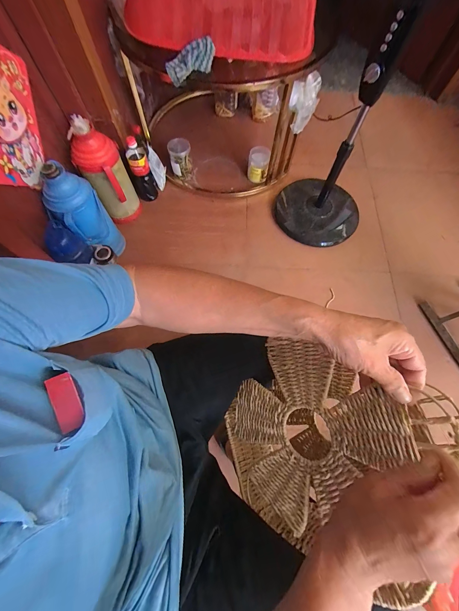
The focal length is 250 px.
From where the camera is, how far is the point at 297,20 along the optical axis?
758mm

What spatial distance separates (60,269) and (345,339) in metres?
0.307

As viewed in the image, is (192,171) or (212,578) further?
(192,171)

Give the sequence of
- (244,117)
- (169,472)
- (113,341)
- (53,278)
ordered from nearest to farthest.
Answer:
(53,278)
(169,472)
(113,341)
(244,117)

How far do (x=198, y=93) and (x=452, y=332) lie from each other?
1.588 meters

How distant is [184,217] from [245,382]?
86.9 cm

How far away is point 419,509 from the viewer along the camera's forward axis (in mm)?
221

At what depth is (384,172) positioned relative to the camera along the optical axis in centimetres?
119.5

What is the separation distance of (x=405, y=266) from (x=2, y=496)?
1267 millimetres

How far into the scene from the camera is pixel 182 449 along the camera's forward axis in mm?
439

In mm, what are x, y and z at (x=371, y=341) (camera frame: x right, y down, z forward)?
(155, 40, 277)

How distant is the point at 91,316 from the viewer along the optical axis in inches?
10.69

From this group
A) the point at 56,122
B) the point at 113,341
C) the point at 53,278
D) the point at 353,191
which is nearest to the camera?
the point at 53,278

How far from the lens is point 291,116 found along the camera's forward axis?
0.914 m

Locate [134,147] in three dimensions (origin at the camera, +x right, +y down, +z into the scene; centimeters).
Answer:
(-34.5, -57.4, 92.2)

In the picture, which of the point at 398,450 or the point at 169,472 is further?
the point at 169,472

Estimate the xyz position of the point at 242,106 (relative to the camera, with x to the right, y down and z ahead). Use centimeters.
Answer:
(7.2, -105.1, 133.5)

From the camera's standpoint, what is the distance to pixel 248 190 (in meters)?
1.180

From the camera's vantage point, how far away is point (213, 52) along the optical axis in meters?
0.747

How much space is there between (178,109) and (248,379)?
1.542 meters

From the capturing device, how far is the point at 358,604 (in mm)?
227

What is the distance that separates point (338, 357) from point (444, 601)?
657 mm

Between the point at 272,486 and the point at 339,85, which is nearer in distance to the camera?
the point at 272,486
